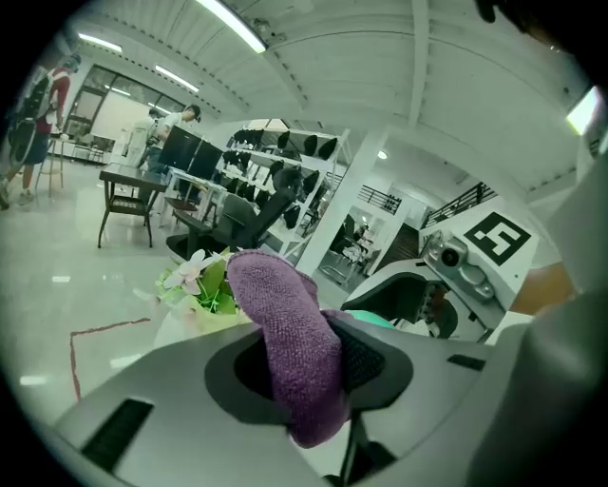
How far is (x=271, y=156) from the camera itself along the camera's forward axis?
1649 millimetres

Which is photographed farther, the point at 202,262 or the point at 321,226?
the point at 321,226

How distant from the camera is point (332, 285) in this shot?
1837mm

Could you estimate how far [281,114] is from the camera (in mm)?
2343

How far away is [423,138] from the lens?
52.35 inches

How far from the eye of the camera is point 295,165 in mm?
1489

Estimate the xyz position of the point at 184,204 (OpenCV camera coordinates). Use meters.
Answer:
(-1.540, -0.526, 1.466)

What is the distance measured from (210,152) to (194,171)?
33.2 cm

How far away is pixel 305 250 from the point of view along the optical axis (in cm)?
194.7

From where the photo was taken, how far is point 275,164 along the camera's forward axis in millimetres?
1549

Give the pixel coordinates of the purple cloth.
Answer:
[284, 320]

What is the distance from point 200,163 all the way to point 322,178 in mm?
1608

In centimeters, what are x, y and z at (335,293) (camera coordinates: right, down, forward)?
(38.6, 62.9, 181.0)

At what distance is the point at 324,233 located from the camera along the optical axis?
188.2 cm

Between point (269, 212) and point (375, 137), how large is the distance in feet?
6.367

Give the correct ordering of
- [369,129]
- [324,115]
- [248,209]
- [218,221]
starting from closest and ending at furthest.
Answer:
1. [248,209]
2. [218,221]
3. [369,129]
4. [324,115]

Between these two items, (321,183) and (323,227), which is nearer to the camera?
(321,183)

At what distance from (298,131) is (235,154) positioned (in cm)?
115.2
